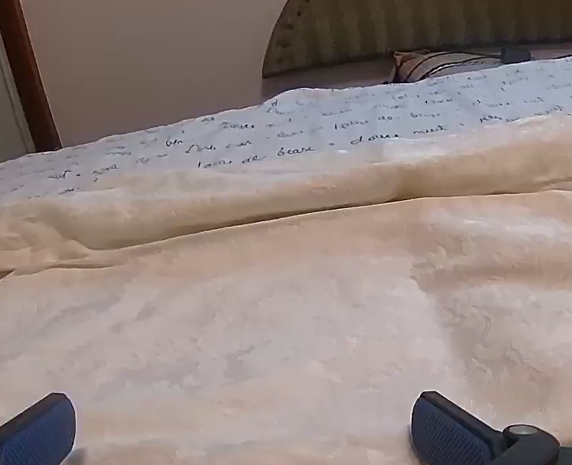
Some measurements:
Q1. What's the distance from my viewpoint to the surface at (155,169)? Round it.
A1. 42 cm

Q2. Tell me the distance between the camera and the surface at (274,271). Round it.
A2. 26 cm

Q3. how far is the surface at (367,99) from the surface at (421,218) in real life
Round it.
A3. 30 cm

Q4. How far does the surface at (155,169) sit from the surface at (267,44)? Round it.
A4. 108 cm

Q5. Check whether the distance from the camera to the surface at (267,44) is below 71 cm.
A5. no

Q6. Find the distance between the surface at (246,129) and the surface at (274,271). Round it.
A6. 27 cm

